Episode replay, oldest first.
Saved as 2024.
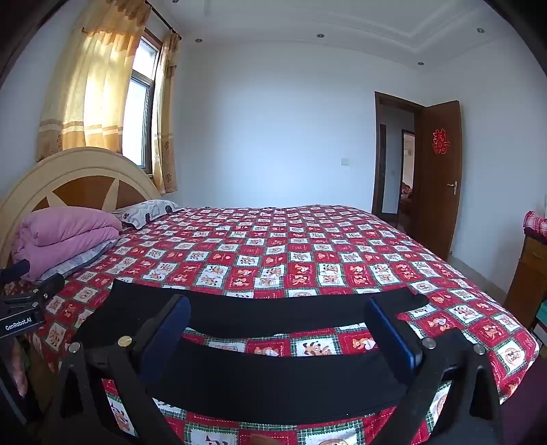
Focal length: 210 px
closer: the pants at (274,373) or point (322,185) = the pants at (274,373)
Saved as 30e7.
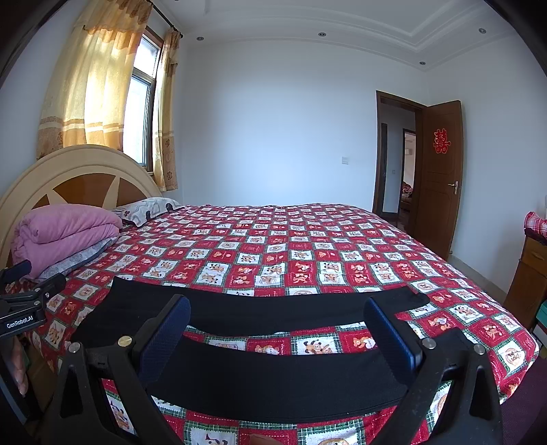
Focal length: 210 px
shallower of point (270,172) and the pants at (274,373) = the pants at (274,373)
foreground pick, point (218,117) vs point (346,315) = point (346,315)
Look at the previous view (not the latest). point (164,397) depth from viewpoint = 0.23 m
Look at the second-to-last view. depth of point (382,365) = 0.28 m
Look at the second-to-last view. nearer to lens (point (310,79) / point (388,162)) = point (310,79)
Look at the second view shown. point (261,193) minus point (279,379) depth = 2.24 m
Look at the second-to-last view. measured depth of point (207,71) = 1.98 m
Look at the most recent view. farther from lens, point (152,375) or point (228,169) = point (228,169)
